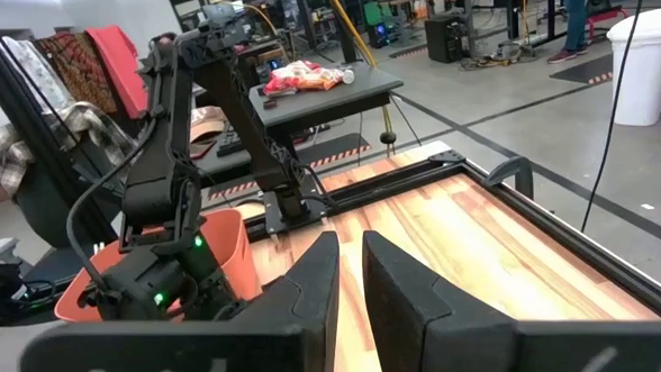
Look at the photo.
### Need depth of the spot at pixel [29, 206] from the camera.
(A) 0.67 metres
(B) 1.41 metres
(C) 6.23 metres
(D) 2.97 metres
B

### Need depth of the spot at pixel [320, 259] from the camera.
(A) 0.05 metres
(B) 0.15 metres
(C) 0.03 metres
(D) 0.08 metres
D

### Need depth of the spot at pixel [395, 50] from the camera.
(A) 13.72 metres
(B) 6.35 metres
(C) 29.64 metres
B

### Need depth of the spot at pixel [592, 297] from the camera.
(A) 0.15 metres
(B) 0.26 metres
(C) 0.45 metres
C

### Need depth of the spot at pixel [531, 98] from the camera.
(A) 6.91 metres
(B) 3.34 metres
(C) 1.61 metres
B

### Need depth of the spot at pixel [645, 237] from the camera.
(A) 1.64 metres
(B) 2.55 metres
A

